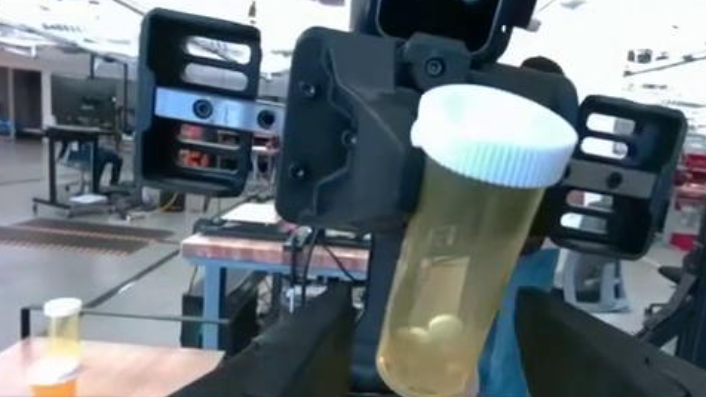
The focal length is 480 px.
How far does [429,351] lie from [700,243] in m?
0.494

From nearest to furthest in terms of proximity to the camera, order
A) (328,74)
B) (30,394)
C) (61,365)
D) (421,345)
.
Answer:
1. (421,345)
2. (328,74)
3. (61,365)
4. (30,394)

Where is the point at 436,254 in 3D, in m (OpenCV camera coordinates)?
(0.018, 0.012, 0.101)

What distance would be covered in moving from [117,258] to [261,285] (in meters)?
1.898

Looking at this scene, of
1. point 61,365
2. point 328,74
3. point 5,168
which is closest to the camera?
point 328,74

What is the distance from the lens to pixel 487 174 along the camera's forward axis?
8.6 centimetres

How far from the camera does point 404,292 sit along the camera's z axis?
0.364 ft

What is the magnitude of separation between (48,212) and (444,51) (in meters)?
5.523

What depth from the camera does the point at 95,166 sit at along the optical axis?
5135 millimetres

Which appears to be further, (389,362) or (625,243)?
(625,243)

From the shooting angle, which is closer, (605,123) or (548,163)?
(548,163)

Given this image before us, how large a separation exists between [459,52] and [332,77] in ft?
0.156

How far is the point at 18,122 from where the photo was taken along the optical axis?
5228 mm

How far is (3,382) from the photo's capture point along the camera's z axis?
0.413 metres

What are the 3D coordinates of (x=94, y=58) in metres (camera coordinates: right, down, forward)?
(-2.532, -1.373, 5.053)

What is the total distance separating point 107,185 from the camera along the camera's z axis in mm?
5237

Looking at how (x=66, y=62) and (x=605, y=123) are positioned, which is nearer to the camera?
(x=605, y=123)

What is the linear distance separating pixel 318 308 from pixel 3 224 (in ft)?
16.862

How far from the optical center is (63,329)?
16.91 inches

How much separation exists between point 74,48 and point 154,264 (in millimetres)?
2784

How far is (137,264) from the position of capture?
372.1 centimetres

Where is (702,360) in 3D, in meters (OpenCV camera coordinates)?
(0.383, 0.178, 0.480)

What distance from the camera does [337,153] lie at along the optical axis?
16.7 centimetres
